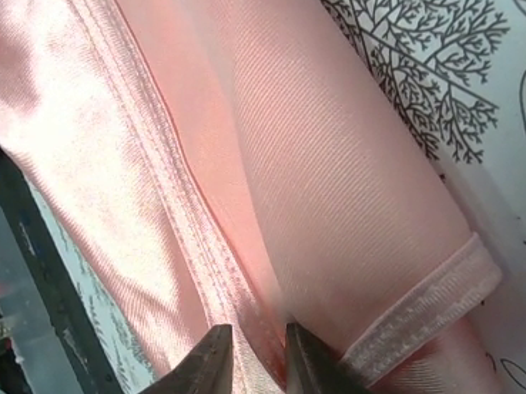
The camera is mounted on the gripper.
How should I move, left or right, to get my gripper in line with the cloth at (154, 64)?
Hmm, left.
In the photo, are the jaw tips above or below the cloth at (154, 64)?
In the photo, the jaw tips are below the cloth at (154, 64).
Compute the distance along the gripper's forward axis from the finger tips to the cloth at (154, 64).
Close to 0.063 meters.
